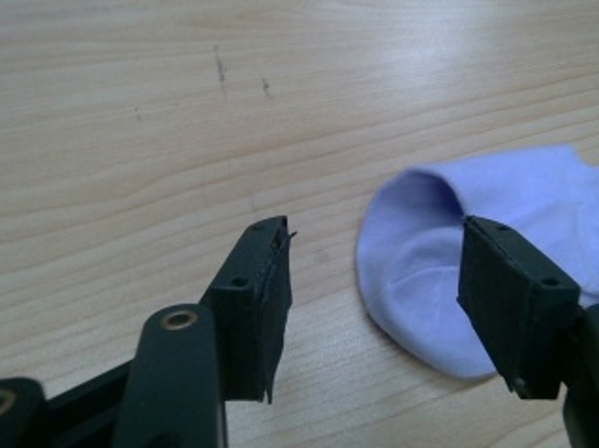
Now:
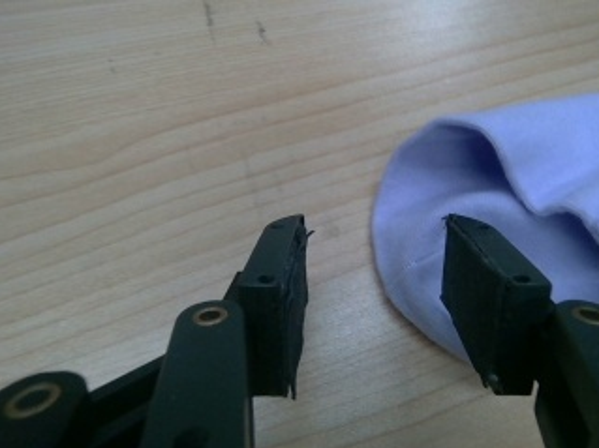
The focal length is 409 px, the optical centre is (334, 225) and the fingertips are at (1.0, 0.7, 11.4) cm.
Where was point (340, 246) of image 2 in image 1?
[329, 270]
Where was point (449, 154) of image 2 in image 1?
[421, 195]
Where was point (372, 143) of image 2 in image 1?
[358, 184]
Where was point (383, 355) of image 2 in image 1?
[363, 361]
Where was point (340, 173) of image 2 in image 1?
[331, 209]
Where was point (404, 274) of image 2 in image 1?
[382, 294]
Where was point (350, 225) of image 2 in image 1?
[338, 253]
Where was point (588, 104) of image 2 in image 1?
[536, 155]
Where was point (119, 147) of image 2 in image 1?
[144, 183]
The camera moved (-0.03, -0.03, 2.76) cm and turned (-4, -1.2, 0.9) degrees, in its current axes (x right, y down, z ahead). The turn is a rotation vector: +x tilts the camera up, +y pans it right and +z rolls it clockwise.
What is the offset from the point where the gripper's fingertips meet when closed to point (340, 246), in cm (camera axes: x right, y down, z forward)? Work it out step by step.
In image 1: (329, 270)
Lens distortion: small
Corrected for the turn = (329, 270) rotated by (4, 1.2, -0.9) degrees = (338, 241)
Parallax in y = 241 - 246 = -5 px, too small to triangulate
Depth ~ 13.4 cm
Right of the camera = (x - centre x) * depth / focal length = (340 - 334) * 13.4 / 409 = 0.2 cm
Down from the camera = (y - centre y) * depth / focal length = (246 - 225) * 13.4 / 409 = 0.7 cm
From the fingertips = (right, down, depth) - fingertips = (0.2, 0.7, 13.4) - (1.0, 0.7, 11.4) = (-0.8, 0.0, 2.0) cm
Between the fingers? no
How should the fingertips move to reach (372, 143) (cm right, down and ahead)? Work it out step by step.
In image 1: (358, 184)
Lens distortion: small, but the parallax is too slight for a reliable depth
Depth ~ 15.3 cm
Right of the camera = (x - centre x) * depth / focal length = (372 - 334) * 15.3 / 409 = 1.4 cm
Down from the camera = (y - centre y) * depth / focal length = (143 - 225) * 15.3 / 409 = -3.1 cm
From the fingertips = (right, down, depth) - fingertips = (1.4, -3.1, 15.3) - (1.0, 0.7, 11.4) = (0.4, -3.8, 3.9) cm
Between the fingers? no
